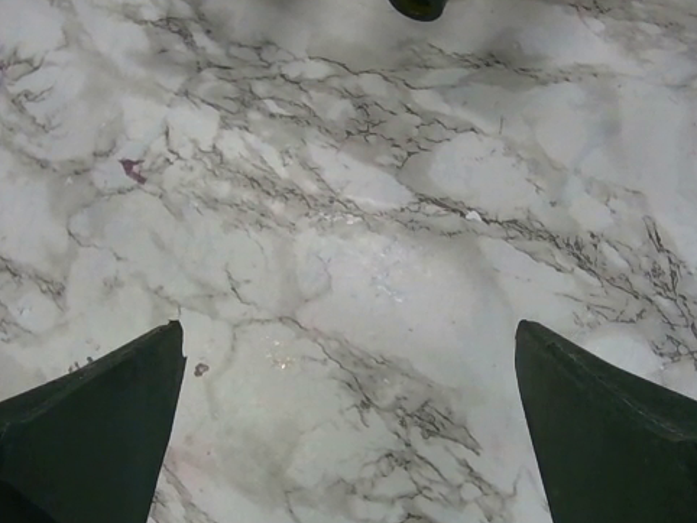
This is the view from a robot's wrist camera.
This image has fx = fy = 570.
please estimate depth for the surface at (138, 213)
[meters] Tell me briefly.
The z-distance from the camera to the surface at (138, 213) is 0.383 m.
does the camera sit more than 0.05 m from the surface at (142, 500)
Yes.
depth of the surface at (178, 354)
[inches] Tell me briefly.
The camera sees the surface at (178, 354) at a depth of 6.0 in.
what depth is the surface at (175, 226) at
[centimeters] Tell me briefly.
The depth of the surface at (175, 226) is 37.3 cm.
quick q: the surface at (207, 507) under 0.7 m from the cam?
Yes.
